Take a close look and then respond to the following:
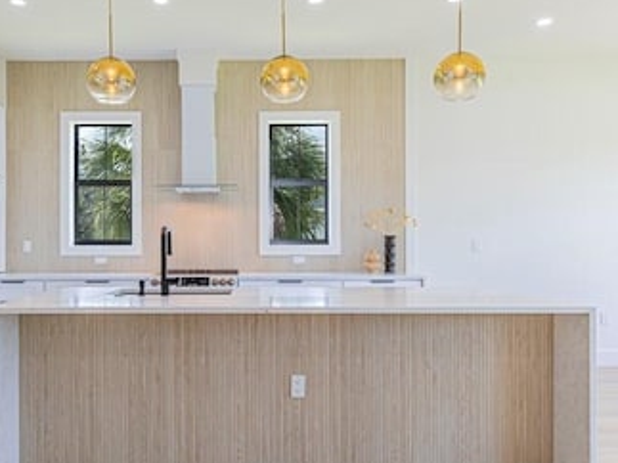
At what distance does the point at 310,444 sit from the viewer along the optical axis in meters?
2.95

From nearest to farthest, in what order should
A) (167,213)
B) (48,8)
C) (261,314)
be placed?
1. (261,314)
2. (48,8)
3. (167,213)

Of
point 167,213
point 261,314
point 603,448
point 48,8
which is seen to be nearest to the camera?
point 261,314

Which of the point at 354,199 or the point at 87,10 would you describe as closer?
the point at 87,10

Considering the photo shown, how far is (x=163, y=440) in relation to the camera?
2.86 m

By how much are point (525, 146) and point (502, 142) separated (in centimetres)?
22

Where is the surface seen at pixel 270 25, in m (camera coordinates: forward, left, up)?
(4.66, 0.32, 1.62)

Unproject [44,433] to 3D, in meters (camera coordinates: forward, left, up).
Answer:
(2.79, 1.33, -1.02)

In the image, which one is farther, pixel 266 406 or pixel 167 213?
pixel 167 213

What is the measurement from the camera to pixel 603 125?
594cm

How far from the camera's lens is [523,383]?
306 cm

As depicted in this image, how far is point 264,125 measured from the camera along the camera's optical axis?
5.58 meters

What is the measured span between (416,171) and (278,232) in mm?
1429

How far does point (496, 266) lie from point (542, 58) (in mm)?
1990

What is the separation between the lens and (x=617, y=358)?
5.86 meters

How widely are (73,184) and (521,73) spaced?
4412 mm

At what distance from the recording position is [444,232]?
19.0 feet

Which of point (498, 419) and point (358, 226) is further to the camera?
point (358, 226)

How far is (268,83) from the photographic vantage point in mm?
3044

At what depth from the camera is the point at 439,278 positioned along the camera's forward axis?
5776 mm

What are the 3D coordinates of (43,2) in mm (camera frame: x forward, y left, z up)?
(3999, 1898, 1629)

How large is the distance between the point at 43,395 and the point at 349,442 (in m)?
1.56

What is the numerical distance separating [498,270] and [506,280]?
0.42ft
